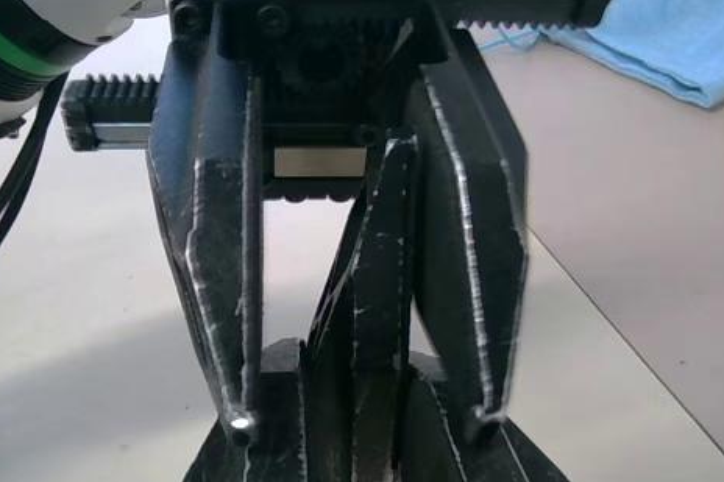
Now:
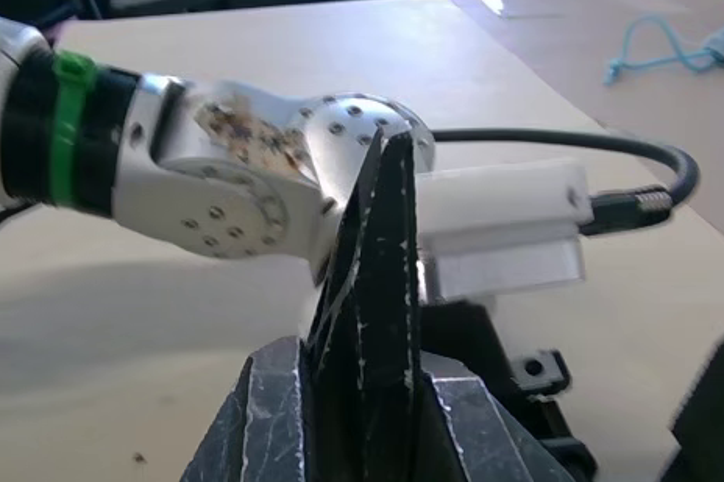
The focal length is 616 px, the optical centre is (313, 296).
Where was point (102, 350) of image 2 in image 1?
[64, 408]
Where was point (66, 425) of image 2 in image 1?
[51, 475]
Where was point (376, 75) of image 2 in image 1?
hidden
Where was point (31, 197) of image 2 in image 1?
moved
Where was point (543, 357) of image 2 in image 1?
hidden
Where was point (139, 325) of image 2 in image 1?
[89, 381]
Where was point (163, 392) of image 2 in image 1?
[117, 436]
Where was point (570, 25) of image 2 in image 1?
hidden
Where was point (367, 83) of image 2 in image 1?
hidden
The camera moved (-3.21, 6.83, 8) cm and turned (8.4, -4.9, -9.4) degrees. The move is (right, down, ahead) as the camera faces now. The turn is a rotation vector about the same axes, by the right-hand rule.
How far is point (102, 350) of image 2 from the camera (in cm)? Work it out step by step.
Same point in image 1: (64, 408)
Lens distortion: small
Without the rotation = (64, 408) rotated by (-8.4, 4.9, 9.4) degrees = (94, 460)
Parallax in y = 460 − 350 = 110 px
Pixels from centre = 460 − 296 = 164 px
Depth = (focal length × move down − pixels from centre × move ahead) / parallax = (616 × 6.83 − 164 × 8) / 110 = (4207.28 − 1312) / 110 = 2895.28 / 110 = 26.3 cm
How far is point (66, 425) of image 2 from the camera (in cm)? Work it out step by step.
Same point in image 1: (51, 475)
Lens distortion: small
Without the rotation = (51, 475) rotated by (-8.4, 4.9, 9.4) degrees = (67, 527)
Parallax in y = 527 − 425 = 102 px
Pixels from centre = 527 − 296 = 231 px
Depth = (focal length × move down − pixels from centre × move ahead) / parallax = (616 × 6.83 − 231 × 8) / 102 = (4207.28 − 1848) / 102 = 2359.28 / 102 = 23.1 cm
